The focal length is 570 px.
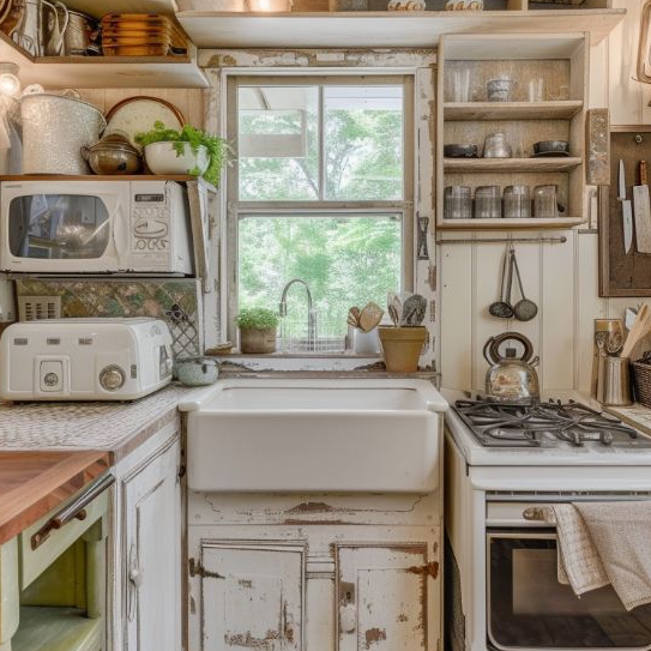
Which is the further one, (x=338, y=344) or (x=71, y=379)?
(x=338, y=344)

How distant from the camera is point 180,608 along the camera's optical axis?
6.45ft

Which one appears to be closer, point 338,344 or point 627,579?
point 627,579

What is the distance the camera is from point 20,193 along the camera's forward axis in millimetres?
2015

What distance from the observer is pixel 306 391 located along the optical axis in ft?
7.69

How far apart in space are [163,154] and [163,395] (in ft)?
2.84

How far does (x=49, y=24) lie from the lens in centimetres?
209

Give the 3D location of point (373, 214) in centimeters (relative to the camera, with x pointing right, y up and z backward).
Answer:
(21, 49, -245)

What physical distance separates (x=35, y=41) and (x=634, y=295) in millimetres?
2598

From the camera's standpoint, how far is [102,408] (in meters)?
1.84

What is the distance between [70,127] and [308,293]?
114 cm

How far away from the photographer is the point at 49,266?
6.70ft

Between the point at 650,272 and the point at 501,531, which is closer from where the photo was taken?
the point at 501,531

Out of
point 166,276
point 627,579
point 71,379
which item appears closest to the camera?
point 627,579

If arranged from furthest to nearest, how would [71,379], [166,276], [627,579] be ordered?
[166,276] > [71,379] > [627,579]

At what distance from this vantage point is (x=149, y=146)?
2058mm

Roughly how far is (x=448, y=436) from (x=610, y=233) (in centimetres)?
119

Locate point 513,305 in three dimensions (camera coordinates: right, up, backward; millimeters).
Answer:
(822, 92, -2458)

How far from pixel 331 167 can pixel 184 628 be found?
1.84 meters

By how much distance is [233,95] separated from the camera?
2.43 metres

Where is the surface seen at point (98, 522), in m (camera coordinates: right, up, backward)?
(-0.53, -0.45, -1.37)

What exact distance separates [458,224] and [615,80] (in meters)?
0.98

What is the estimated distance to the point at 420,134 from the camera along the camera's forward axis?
2.36m
